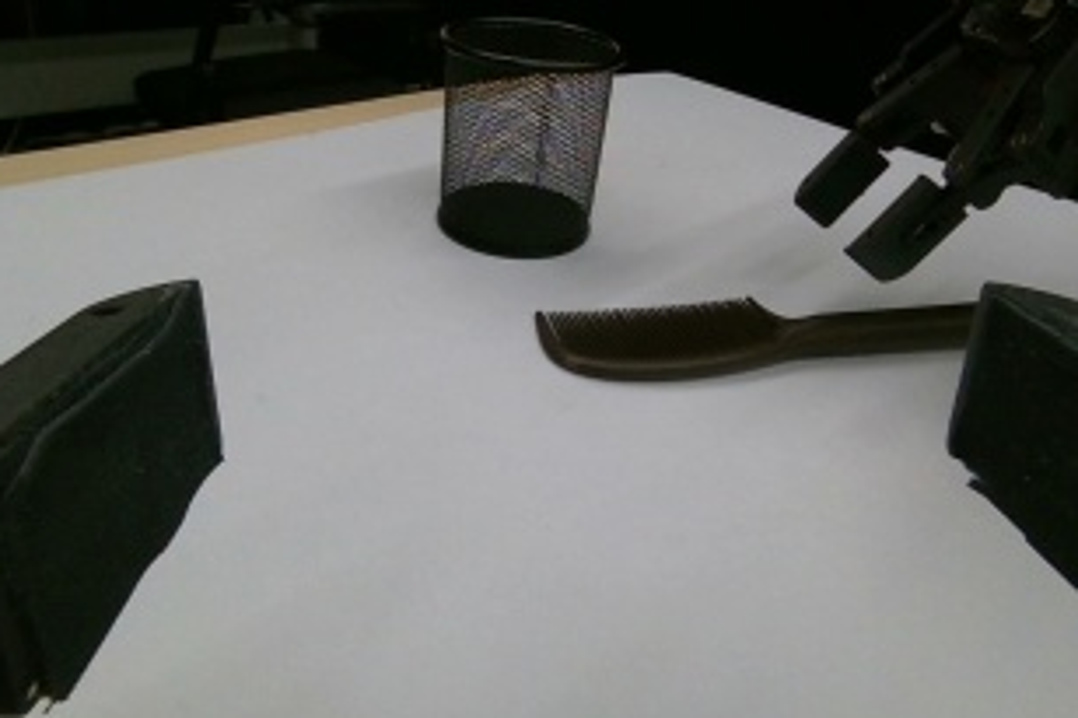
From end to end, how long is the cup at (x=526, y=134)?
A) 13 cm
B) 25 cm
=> A
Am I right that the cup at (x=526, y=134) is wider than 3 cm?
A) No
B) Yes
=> B
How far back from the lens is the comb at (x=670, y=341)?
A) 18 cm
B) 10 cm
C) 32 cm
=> C
